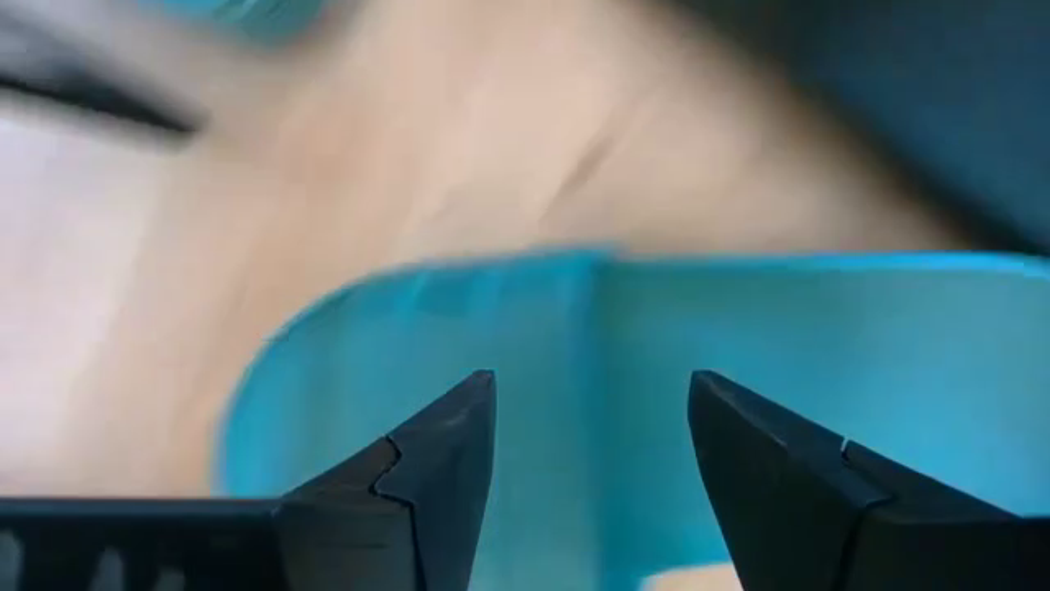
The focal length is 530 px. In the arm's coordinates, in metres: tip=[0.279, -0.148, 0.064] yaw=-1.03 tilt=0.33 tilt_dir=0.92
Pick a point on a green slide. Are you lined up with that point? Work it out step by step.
Green slide: pixel (658, 329)
Where the gripper would land: (586, 351)
Offset right in the picture: about 0.022 m
Offset up in the picture: about 0.008 m
Picture right, in the arm's axes = (cos(yaw), sin(yaw)) = (cos(-1.03), sin(-1.03)) = (0.515, -0.857)
Picture up, in the arm's axes = (-sin(yaw), cos(yaw)) = (0.857, 0.515)
Move = offset right * picture right + offset up * picture up = 0.022 * (0.515, -0.857) + 0.008 * (0.857, 0.515) = (0.018, -0.015) m
Target = tip + move = (0.279, -0.148) + (0.018, -0.015) = (0.297, -0.163) m
Length of the move = sqrt(0.018^2 + (-0.015)^2) = 0.023 m
Lined up (within 0.02 m)? 0.023 >= 0.02, so no
